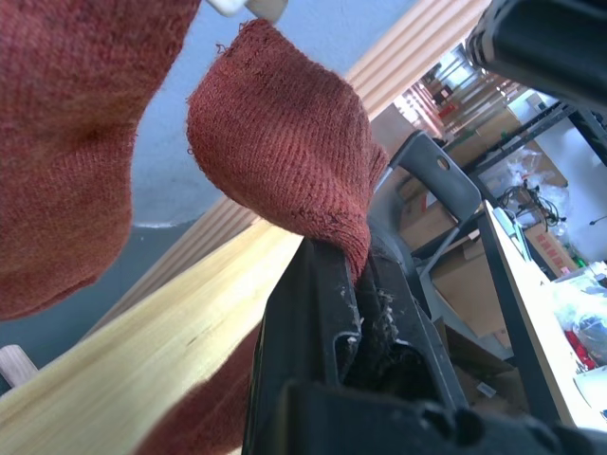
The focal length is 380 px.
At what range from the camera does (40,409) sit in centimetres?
19.9

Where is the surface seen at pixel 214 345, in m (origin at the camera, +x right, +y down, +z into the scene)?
(-0.069, 0.093, 0.289)

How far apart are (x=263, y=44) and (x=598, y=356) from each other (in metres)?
1.236

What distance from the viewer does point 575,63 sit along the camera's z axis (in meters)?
0.076

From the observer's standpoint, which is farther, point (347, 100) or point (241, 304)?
point (241, 304)

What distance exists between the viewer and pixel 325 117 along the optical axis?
8.8 centimetres

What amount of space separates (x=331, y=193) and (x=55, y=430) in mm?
216

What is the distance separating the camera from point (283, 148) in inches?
3.16

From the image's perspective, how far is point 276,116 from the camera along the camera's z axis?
0.083m

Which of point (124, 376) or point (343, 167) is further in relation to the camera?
point (124, 376)

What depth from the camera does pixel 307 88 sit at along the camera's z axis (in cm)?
8.9

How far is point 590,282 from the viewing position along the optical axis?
1.176 meters

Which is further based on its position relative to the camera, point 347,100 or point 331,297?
point 347,100

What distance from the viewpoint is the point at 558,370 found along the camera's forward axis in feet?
2.478

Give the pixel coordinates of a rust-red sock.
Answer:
[285,153]

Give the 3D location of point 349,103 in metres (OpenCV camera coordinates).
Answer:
(0.011, -0.030, 0.092)

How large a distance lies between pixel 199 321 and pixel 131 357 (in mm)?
60

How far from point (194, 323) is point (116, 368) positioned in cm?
6.7
